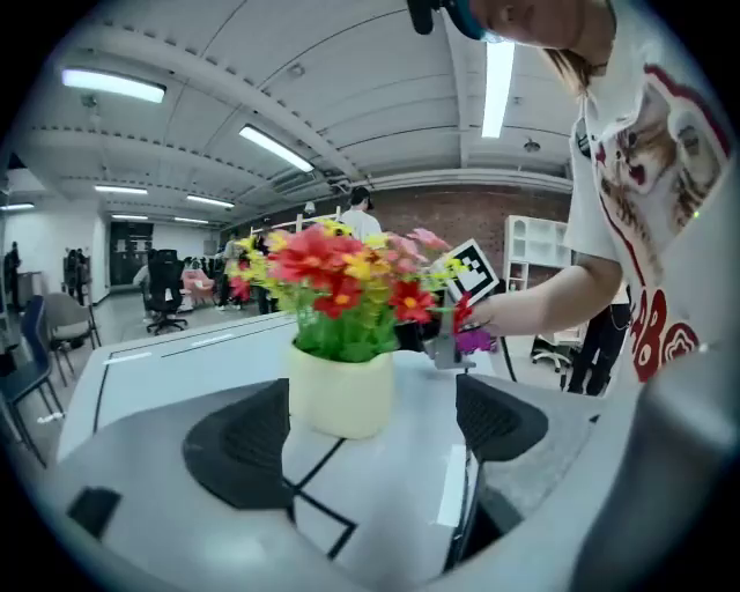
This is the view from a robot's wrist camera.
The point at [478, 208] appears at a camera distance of 254.1 cm.
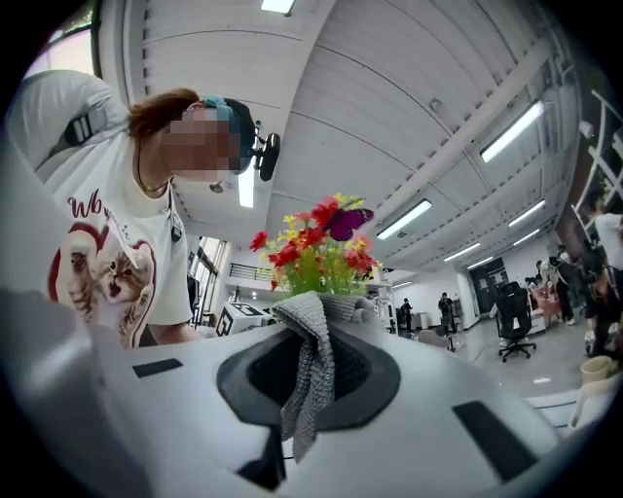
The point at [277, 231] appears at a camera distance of 350.5 cm.
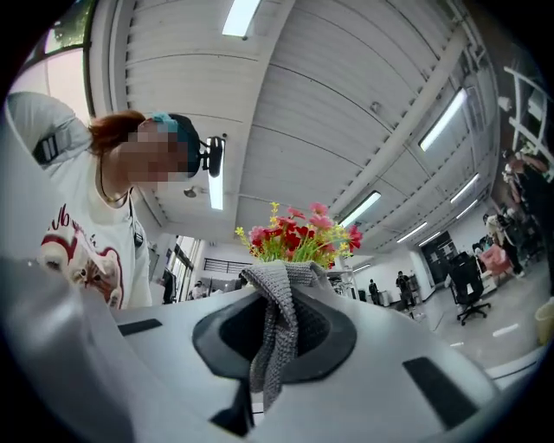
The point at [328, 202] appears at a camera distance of 271.2 cm.
